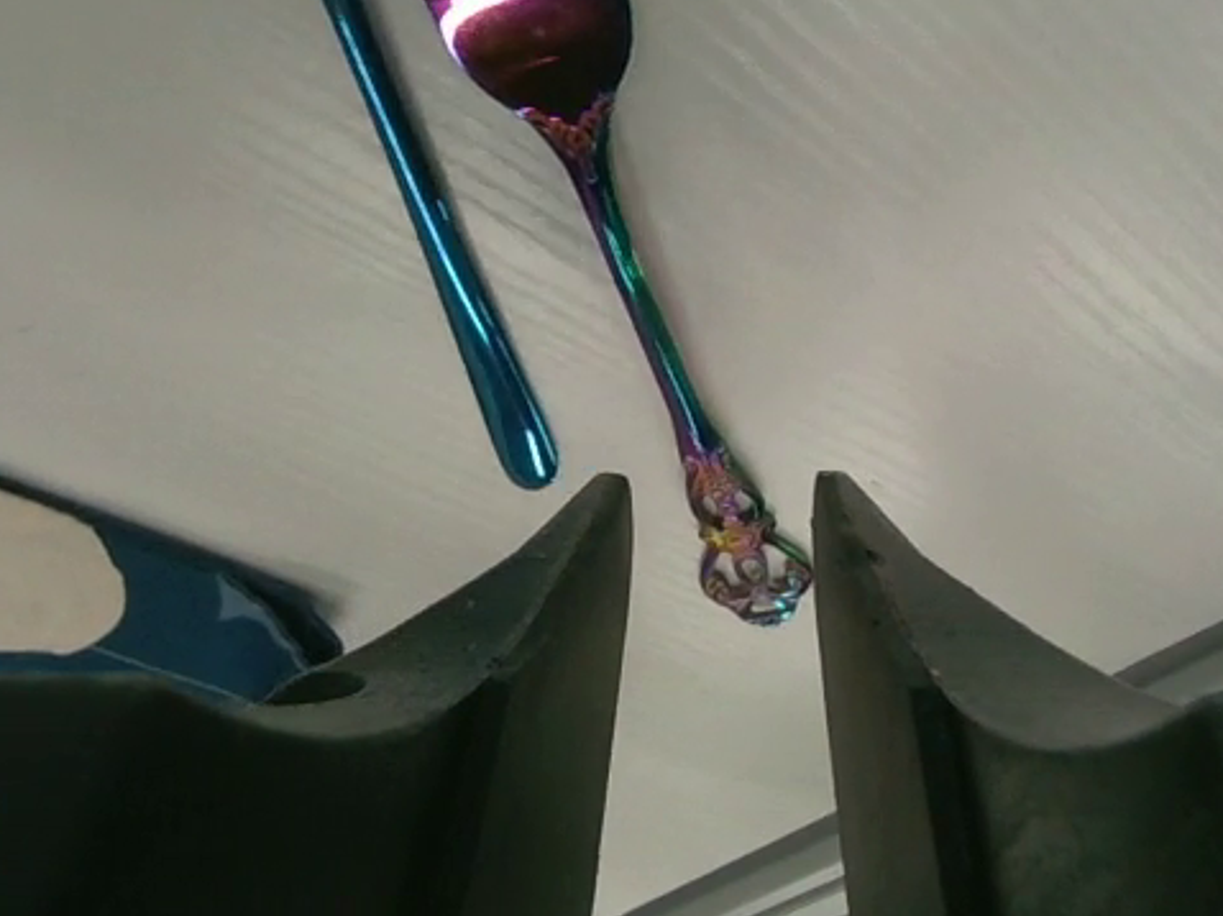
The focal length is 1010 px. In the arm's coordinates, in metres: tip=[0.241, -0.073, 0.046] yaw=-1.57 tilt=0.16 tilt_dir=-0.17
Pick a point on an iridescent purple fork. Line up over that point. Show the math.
Iridescent purple fork: at (530, 11)
Where the gripper would land: (716, 323)
Gap right in the picture ≈ -0.024 m
Gap up in the picture ≈ 0.059 m
Picture right, in the arm's axes = (cos(yaw), sin(yaw)) = (cos(-1.57), sin(-1.57)) = (0.001, -1.000)
Picture up, in the arm's axes = (-sin(yaw), cos(yaw)) = (1.000, 0.001)
Move = gap right × picture right + gap up × picture up = -0.024 × (0.001, -1.000) + 0.059 × (1.000, 0.001) = (0.059, 0.024) m
Goal = tip + move = (0.241, -0.073) + (0.059, 0.024) = (0.300, -0.049) m
Length of the move = √(0.059² + 0.024²) = 0.064 m
Lined up to begin with (within 0.02 m)? 0.064 ≥ 0.02, so no
